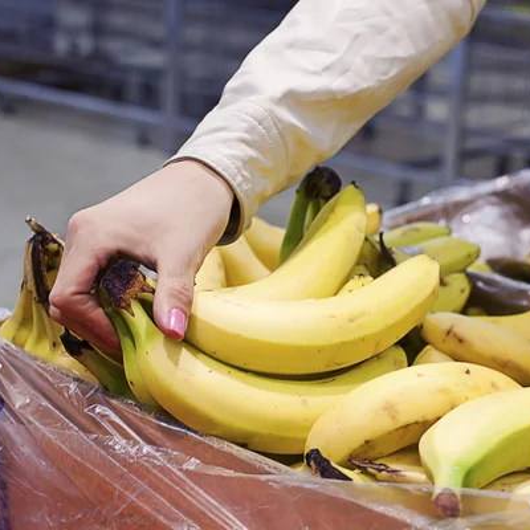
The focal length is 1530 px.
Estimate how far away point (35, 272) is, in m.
1.033
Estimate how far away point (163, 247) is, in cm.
95.3
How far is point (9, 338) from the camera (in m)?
1.073
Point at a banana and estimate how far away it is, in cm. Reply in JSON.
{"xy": [240, 391], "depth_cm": 93.3}
